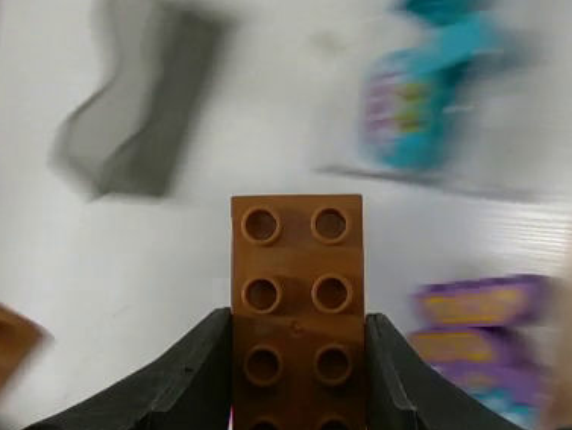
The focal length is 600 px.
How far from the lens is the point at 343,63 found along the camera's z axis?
38.4 centimetres

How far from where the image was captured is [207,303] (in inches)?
17.82

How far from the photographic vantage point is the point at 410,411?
0.083m

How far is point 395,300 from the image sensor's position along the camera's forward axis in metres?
0.345

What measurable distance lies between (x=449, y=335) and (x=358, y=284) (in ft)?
0.550

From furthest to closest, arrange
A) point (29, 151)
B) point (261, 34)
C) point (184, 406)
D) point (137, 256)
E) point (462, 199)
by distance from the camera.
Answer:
point (29, 151), point (137, 256), point (261, 34), point (462, 199), point (184, 406)

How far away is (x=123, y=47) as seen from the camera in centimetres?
54.6

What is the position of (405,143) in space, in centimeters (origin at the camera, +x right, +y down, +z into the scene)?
(6.3, -3.7, 31.2)

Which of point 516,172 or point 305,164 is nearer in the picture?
point 516,172

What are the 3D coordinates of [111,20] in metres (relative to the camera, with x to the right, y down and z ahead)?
(-0.159, -0.177, 0.564)

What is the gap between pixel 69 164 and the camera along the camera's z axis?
51.0 cm

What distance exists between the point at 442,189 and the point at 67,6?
462 millimetres

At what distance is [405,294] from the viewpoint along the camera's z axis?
341 millimetres

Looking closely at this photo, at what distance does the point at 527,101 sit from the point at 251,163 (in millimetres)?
198

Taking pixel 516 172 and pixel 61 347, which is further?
pixel 61 347

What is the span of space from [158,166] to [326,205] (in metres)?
0.362

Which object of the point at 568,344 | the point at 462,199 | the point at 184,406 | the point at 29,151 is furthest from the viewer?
the point at 29,151

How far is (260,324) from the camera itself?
0.452 feet

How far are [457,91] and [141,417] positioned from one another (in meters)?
0.286

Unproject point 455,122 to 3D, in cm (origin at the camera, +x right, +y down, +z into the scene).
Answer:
(9.4, -5.1, 32.9)

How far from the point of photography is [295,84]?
16.14 inches

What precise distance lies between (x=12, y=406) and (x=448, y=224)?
1.767ft

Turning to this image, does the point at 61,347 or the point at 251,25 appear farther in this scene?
the point at 61,347
